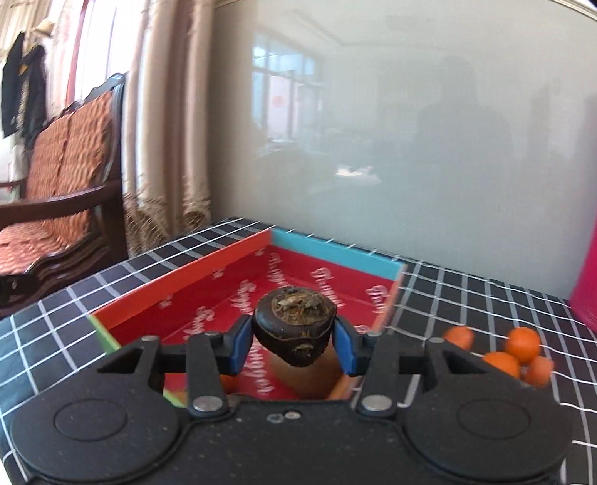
depth excess of the surface at (457, 229) over the surface at (188, 333) (cm): 18.8
depth reading for the surface at (351, 178) (cm): 50.2
nearer of the surface at (411, 340) and the surface at (167, 25): surface at (411, 340)
closest to lens, the surface at (357, 253) or the surface at (218, 173): surface at (357, 253)
